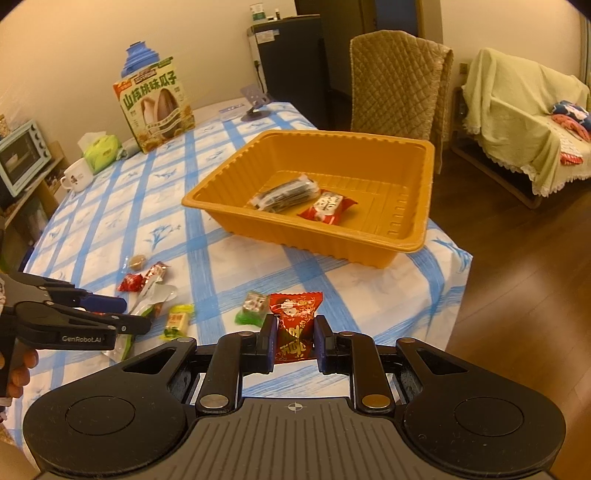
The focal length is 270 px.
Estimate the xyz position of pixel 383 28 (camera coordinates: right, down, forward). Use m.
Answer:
(0.894, -2.261, 1.959)

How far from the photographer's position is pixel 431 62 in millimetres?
561

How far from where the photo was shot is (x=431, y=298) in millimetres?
258

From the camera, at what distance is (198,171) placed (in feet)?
1.715

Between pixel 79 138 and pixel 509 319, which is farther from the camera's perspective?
pixel 79 138

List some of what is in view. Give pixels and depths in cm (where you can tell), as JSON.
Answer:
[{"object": "mug", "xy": [78, 177], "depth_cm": 62.3}, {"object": "dark packet", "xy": [284, 194], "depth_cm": 36.0}, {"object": "quilted chair", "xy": [399, 81], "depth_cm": 71.1}, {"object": "orange tray", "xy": [392, 255]}, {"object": "red candy", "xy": [296, 325], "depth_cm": 13.7}, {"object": "red-white packet", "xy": [327, 207], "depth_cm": 31.8}]

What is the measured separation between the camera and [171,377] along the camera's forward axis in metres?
0.064

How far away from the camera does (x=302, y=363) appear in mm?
225

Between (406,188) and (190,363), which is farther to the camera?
(406,188)

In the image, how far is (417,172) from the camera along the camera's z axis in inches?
13.11

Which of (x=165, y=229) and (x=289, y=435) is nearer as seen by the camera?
(x=289, y=435)

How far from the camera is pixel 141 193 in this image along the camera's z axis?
0.514 m

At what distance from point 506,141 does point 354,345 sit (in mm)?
1926

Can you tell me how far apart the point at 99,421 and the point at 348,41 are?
331.9 cm

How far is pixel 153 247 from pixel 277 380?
0.902ft

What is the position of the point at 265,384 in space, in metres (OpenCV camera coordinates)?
(-0.025, 0.110, 0.216)

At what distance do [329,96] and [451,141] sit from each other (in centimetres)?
131.5

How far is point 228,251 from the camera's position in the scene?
33.8 cm
